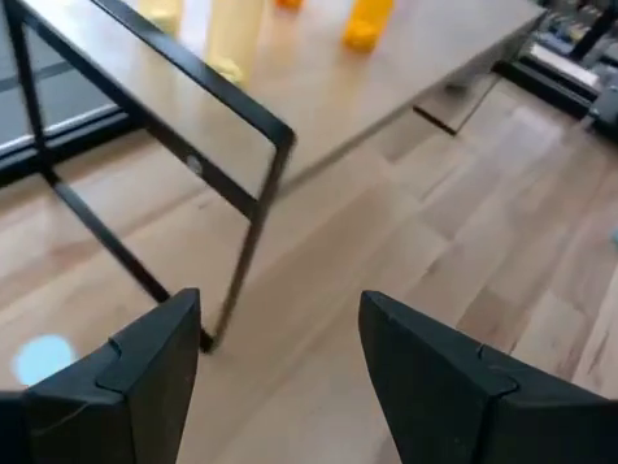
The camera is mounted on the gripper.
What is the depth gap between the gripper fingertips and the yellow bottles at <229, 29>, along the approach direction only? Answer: ~11.3 cm
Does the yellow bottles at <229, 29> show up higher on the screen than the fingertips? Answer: Yes
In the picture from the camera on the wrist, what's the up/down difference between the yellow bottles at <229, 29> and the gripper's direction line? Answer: 7.9 cm up
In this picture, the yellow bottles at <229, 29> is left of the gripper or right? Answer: Left
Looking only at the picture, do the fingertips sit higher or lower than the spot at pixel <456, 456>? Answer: Higher
